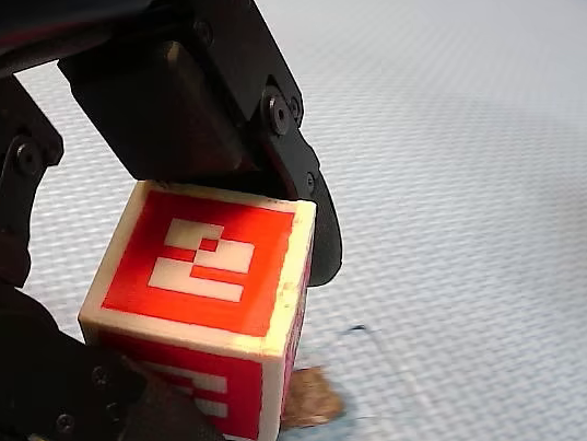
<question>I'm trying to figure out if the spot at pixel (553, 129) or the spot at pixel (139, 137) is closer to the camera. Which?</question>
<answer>In this photo, of the spot at pixel (553, 129) and the spot at pixel (139, 137), the one closer to the camera is the spot at pixel (139, 137).</answer>
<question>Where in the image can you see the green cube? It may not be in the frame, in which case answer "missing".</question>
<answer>missing</answer>
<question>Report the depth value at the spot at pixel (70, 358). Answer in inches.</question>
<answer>In camera coordinates, the spot at pixel (70, 358) has a depth of 3.6 inches.</answer>
